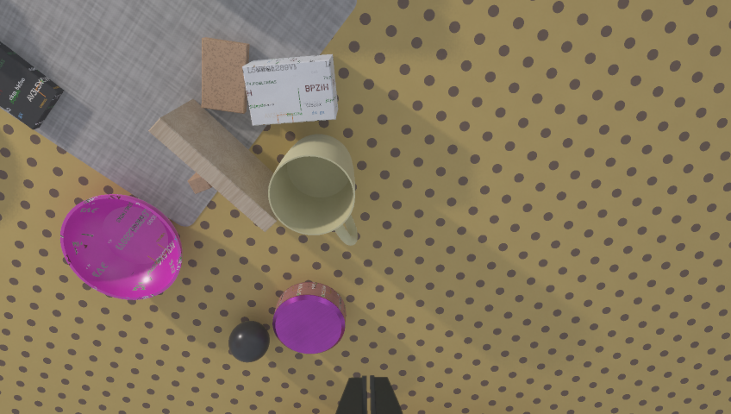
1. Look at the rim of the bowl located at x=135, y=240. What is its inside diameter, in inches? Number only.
5
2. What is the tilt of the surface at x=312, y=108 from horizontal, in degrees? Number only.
0
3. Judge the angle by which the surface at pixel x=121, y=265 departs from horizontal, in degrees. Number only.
41
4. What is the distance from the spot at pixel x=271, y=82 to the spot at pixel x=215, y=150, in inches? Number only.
3
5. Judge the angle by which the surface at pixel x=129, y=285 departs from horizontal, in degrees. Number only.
58
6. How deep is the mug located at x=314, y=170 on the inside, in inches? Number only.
3
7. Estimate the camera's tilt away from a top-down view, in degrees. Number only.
24
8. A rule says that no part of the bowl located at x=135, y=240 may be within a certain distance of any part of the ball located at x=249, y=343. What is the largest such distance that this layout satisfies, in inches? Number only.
4
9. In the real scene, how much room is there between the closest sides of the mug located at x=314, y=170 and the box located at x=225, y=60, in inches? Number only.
2
